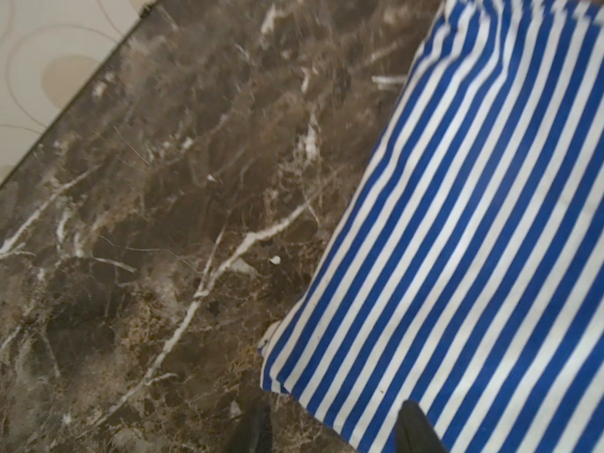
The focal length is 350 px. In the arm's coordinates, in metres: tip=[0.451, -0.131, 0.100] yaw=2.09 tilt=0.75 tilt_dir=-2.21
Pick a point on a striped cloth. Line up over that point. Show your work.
Striped cloth: pixel (572, 279)
Where the gripper would land: (390, 367)
Error right in the image ≈ 0.079 m
Error up in the image ≈ 0.037 m
Image right, in the arm's axes = (cos(yaw), sin(yaw)) = (cos(2.09), sin(2.09)) = (-0.496, 0.868)
Image up, in the arm's axes = (-sin(yaw), cos(yaw)) = (-0.868, -0.496)
Move = error right × image right + error up × image up = 0.079 × (-0.496, 0.868) + 0.037 × (-0.868, -0.496) = (-0.071, 0.050) m
New position = tip + move = (0.451, -0.131) + (-0.071, 0.050) = (0.380, -0.081) m
Length of the move = √((-0.071)² + 0.050²) = 0.087 m
Already lined up (within 0.02 m)? 0.087 ≥ 0.02, so no
